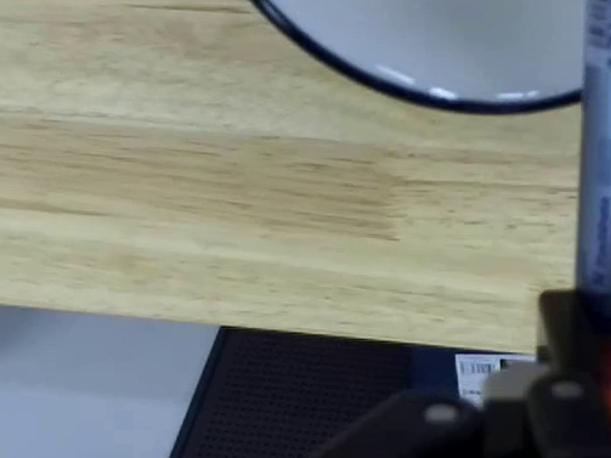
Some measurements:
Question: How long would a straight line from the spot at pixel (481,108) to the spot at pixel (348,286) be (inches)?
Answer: 8.4

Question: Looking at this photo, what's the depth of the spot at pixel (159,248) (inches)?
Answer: 15.5

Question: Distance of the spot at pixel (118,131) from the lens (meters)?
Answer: 0.345

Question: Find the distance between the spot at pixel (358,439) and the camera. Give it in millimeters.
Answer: 114

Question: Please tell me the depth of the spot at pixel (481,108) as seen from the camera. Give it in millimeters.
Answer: 177

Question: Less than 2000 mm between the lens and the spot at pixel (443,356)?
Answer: yes

